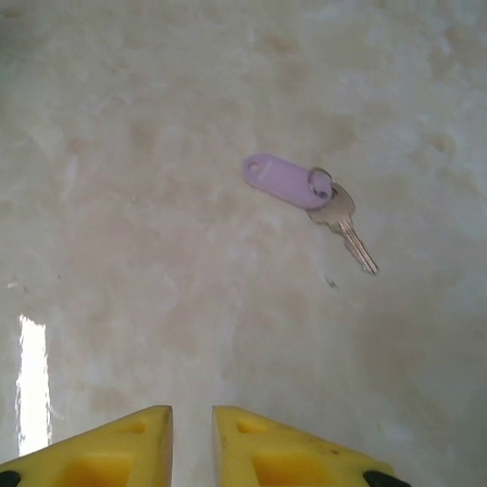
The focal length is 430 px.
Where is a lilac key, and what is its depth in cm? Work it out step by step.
Location: (272, 174)
Endpoints: (243, 169), (330, 194)
Span in the image = √((330 − 243)² + (194 − 169)²) = 91 px
True span ≈ 4.7 cm
Distance = focal length × true span / span in the image = 430 × 4.7 / 91 = 22.2 cm
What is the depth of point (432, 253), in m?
0.208
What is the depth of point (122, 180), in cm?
22.9
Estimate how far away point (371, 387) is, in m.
0.182
